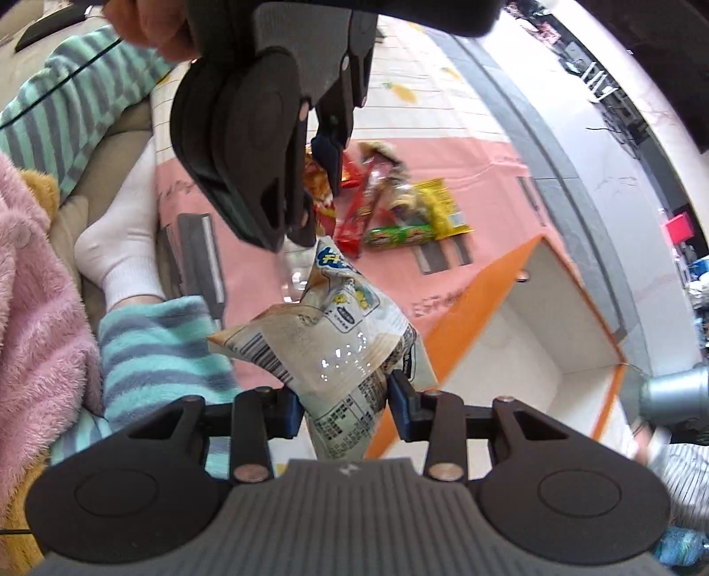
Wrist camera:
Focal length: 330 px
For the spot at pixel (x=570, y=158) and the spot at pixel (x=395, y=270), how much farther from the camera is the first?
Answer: 94.0 cm
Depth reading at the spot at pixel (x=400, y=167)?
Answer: 39.1 cm
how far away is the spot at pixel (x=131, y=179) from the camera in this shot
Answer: 35.0 cm
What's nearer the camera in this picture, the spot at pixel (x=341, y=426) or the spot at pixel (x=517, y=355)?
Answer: the spot at pixel (x=341, y=426)
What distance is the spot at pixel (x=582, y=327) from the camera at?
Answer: 34.8 cm
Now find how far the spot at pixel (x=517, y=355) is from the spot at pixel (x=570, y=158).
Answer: 153.0 cm
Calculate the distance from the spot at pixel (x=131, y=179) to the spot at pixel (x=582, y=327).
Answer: 61.9 cm
